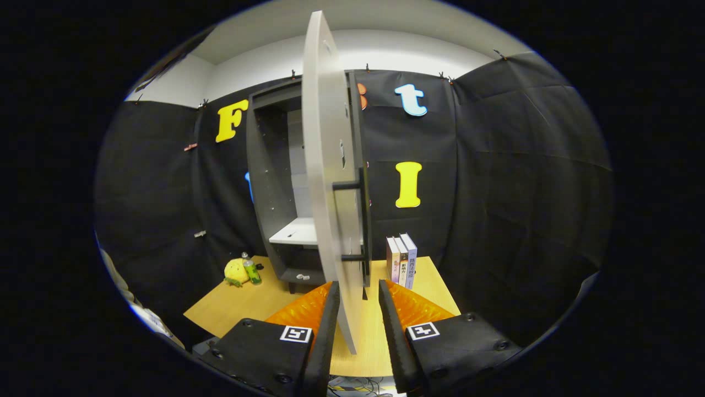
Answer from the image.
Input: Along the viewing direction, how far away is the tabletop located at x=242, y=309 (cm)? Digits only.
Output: 51.8
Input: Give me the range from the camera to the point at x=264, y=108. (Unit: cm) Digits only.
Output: 51.3
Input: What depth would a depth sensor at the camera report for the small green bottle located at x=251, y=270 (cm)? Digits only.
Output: 67.1
